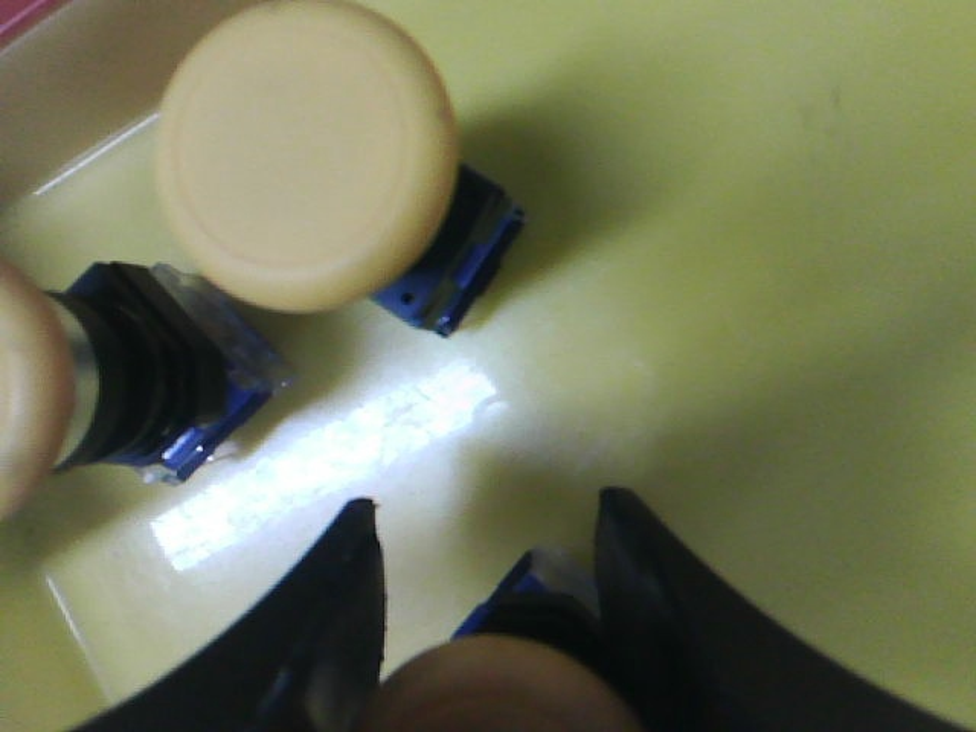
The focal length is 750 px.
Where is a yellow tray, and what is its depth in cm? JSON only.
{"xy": [723, 327], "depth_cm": 15.8}
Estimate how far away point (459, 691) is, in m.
0.085
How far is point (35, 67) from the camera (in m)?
0.153
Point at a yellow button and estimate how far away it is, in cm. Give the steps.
Position in the image: (307, 160)
Edges: (159, 155), (458, 155)
Size in the image = 458 - 159 = 299 px
Physical size ≈ 3.7 cm
Depth = focal length * physical size / size in the image = 750 * 3.7 / 299 = 9.3 cm
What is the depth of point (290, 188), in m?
0.090
